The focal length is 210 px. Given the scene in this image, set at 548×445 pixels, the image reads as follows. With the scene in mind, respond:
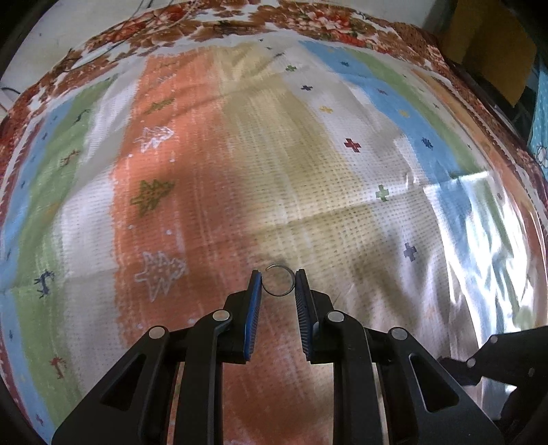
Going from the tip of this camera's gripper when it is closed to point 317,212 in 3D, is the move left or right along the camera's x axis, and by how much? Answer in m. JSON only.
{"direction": "right", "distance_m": 0.030}

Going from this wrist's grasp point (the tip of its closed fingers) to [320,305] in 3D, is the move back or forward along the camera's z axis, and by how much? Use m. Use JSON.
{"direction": "back", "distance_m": 0.043}

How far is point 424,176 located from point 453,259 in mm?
96

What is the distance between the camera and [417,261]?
0.149 metres

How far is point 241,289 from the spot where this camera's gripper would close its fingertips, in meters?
0.024

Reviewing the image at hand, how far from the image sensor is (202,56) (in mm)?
252

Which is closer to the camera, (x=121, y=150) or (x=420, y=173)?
(x=121, y=150)

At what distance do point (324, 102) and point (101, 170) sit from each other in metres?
0.260

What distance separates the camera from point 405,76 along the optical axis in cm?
34.6

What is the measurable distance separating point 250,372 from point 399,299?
119 millimetres

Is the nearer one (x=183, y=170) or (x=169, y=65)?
(x=183, y=170)

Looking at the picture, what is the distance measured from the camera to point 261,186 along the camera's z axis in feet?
0.529

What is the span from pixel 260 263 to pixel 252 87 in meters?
0.216

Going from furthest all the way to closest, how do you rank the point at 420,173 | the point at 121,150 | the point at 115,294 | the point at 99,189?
the point at 420,173
the point at 121,150
the point at 99,189
the point at 115,294

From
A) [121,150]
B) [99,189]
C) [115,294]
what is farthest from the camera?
[121,150]

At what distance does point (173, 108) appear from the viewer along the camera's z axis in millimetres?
194

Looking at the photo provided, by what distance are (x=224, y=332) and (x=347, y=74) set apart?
386 millimetres

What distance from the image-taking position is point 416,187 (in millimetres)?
179

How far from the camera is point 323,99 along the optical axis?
22.1cm

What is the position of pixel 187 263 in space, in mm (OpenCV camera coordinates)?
(-62, 25, 134)

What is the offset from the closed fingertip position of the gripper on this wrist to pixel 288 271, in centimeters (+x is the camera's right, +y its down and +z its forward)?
(0.7, -0.5, 0.8)

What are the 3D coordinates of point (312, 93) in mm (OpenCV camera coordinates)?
(43, -167, 225)

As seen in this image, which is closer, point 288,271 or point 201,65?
point 288,271

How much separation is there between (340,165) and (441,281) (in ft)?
0.472

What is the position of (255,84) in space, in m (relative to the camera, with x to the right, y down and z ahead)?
(-0.029, -0.184, 0.226)

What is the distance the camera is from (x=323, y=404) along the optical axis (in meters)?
0.101

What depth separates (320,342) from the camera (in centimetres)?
6.7
